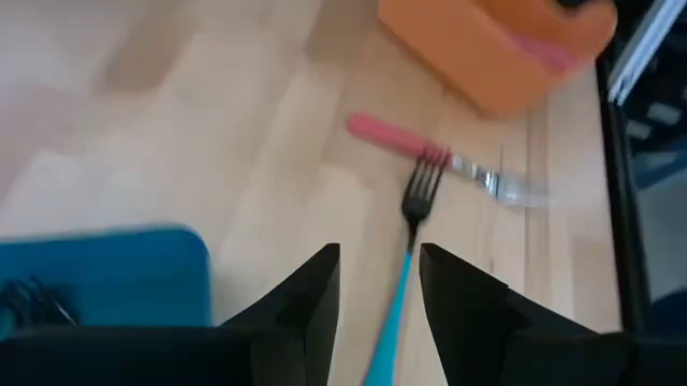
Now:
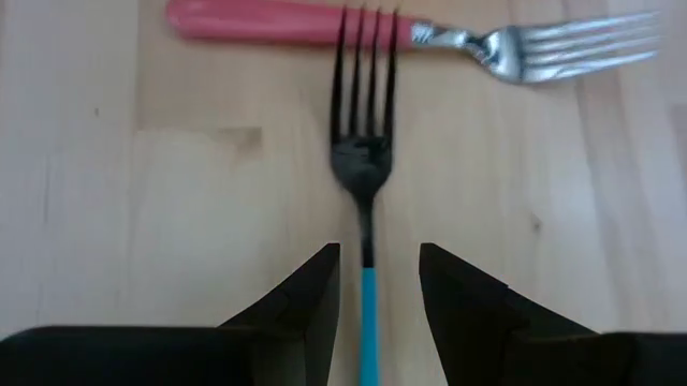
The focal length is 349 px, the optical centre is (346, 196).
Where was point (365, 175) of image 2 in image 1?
[416, 213]
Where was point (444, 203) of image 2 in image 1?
[450, 242]
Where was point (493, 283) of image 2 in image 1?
on the gripper
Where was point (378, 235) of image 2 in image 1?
[415, 245]
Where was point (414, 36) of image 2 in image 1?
[454, 164]
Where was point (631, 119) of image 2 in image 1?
[550, 236]
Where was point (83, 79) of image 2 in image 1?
[305, 135]
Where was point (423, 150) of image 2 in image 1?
[445, 215]
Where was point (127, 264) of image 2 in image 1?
[302, 217]
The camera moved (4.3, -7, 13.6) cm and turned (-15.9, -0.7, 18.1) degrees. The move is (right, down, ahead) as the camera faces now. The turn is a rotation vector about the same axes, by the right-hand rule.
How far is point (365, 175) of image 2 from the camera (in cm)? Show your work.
In image 1: (416, 213)
Lens distortion: small
With the camera's turn undone = (416, 213) rotated by (15.9, 0.7, -18.1) degrees = (409, 92)
Disparity in y = 92 - 175 = -83 px
Pixels from centre = 92 - 196 = -104 px
Depth = (focal length * move down - pixels from centre * move ahead) / disparity = (349 * (-7) - (-104) * 13.6) / (-83) = (-2443 - (-1414.4)) / (-83) = -1028.6 / (-83) = 12.4 cm
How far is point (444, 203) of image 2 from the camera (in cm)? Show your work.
In image 1: (450, 242)
Lens distortion: small
With the camera's turn undone = (450, 242) rotated by (15.9, 0.7, -18.1) degrees = (450, 110)
Disparity in y = 110 - 203 = -93 px
Pixels from centre = 110 - 196 = -86 px
Depth = (focal length * move down - pixels from centre * move ahead) / disparity = (349 * (-7) - (-86) * 13.6) / (-93) = (-2443 - (-1169.6)) / (-93) = -1273.4 / (-93) = 13.7 cm
